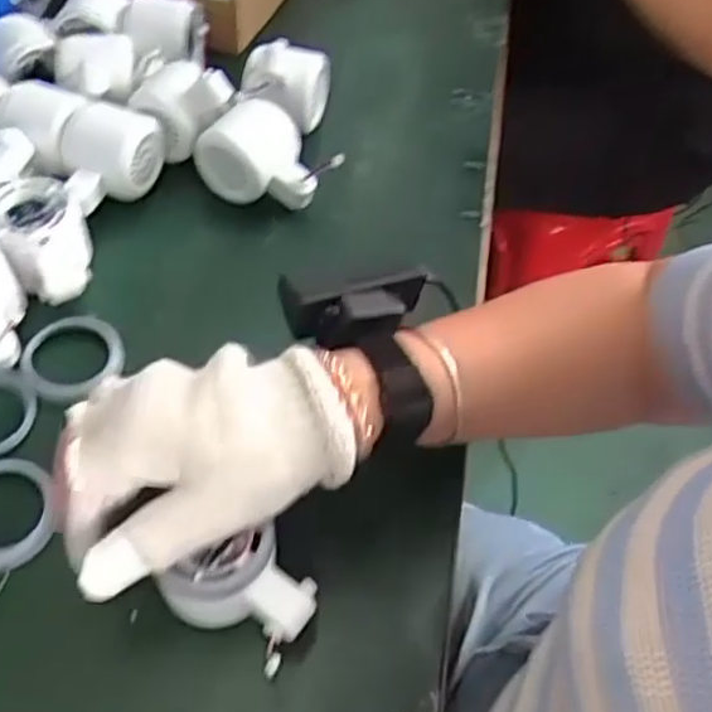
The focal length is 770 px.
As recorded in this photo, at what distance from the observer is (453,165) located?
1.984 feet

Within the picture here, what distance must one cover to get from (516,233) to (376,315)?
31.35 inches

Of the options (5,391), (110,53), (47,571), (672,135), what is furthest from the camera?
(672,135)

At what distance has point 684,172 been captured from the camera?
0.997m

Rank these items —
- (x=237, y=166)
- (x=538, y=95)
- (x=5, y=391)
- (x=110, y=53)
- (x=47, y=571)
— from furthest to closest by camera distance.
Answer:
(x=538, y=95) > (x=110, y=53) > (x=237, y=166) > (x=5, y=391) > (x=47, y=571)

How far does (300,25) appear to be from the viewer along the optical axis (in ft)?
2.360

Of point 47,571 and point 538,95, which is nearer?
point 47,571

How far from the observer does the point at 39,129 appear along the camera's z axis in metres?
0.536

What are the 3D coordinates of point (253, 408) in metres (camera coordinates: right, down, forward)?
(-0.044, 0.023, 0.328)

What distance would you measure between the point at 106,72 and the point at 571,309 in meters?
0.401

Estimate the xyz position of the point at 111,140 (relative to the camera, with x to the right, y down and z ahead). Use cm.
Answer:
(-17.1, -15.0, 52.9)

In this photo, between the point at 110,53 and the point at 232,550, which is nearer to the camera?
the point at 232,550

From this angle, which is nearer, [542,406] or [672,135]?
[542,406]

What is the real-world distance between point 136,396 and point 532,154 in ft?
2.241

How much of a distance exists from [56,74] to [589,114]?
23.60 inches

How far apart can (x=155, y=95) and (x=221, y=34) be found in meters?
0.155

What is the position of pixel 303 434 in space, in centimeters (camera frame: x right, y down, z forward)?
(-2.3, 3.3, 32.8)

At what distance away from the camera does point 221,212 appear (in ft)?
1.823

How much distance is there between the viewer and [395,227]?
56.3 centimetres

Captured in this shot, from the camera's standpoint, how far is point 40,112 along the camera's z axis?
1.760ft

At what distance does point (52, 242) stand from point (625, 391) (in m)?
0.344

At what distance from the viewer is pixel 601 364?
41.1cm

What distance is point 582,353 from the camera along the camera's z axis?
1.343ft
